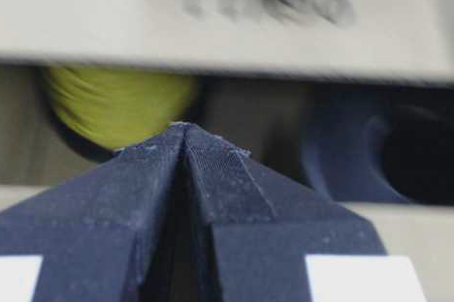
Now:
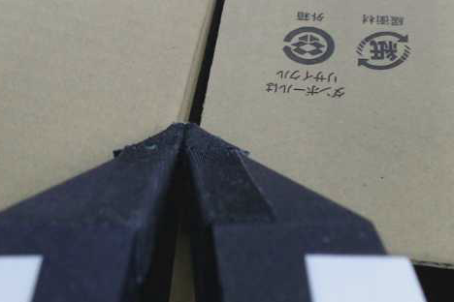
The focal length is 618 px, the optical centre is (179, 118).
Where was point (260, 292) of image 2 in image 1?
on the gripper
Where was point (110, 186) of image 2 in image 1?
on the gripper
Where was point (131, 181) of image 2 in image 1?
on the gripper
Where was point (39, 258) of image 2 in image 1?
on the gripper
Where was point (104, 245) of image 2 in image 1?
on the gripper
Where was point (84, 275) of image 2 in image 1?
on the gripper
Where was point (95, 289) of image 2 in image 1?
on the gripper
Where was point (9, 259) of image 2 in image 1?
on the gripper
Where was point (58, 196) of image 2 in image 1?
on the gripper
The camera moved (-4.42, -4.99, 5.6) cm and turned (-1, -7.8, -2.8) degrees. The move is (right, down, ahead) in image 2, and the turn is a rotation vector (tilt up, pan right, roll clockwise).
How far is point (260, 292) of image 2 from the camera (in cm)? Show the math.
Same point in image 1: it moves with the camera, so can't triangulate
Estimated depth ~ 6.8 cm
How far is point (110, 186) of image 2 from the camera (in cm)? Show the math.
Same point in image 1: it moves with the camera, so can't triangulate
Estimated depth ~ 9.7 cm
